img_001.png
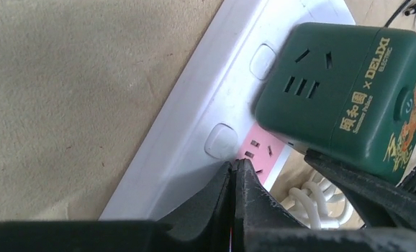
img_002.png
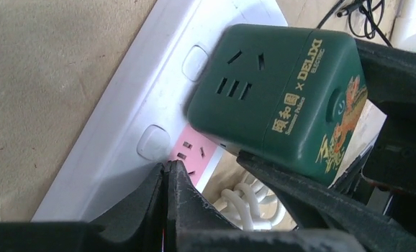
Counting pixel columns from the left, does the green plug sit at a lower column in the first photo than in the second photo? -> No
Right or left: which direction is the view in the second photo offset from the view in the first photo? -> Right
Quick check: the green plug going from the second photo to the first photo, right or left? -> Right
